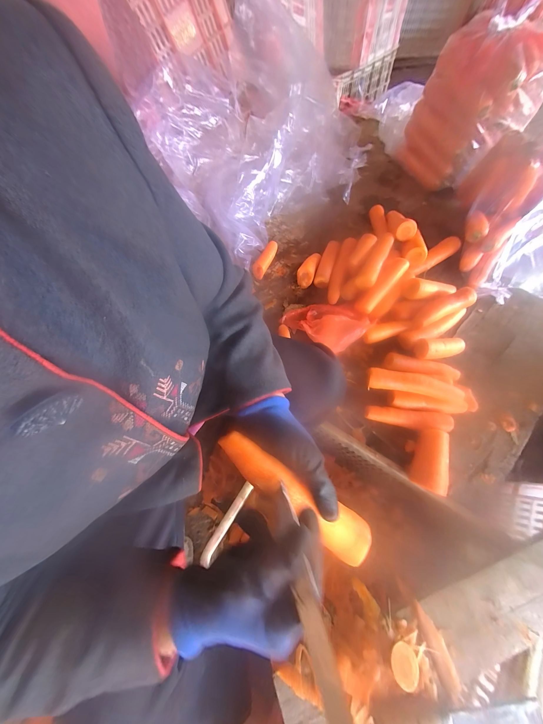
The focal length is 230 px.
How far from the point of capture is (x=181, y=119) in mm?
588

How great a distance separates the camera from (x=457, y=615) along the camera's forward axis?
1.169ft

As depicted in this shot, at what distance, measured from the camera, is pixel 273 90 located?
652 mm

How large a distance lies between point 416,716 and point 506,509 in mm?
436

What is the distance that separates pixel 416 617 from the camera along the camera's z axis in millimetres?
359

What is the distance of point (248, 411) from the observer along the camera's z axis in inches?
11.17

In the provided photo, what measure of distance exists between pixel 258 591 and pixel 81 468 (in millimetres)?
171

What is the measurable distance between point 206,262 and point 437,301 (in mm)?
534

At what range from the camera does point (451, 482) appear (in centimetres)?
44.2

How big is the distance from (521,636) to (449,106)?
3.666ft

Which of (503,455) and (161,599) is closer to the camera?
(161,599)

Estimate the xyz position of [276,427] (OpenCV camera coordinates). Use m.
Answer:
(0.006, 0.076, 0.271)

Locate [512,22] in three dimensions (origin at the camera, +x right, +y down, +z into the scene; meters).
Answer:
(0.527, -0.740, 0.507)

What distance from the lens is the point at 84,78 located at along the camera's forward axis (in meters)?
0.13

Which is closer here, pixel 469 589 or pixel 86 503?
pixel 86 503

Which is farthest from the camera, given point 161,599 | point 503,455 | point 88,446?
point 503,455

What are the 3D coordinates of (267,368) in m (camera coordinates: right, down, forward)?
(-0.005, 0.009, 0.295)

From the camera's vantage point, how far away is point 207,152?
634 millimetres

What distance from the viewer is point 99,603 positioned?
0.676 feet

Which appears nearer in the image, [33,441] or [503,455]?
[33,441]

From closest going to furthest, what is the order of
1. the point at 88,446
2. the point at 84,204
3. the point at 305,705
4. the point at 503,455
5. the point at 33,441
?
the point at 84,204 → the point at 33,441 → the point at 88,446 → the point at 305,705 → the point at 503,455

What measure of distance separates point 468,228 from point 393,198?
308mm

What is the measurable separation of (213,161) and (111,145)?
2.157 feet
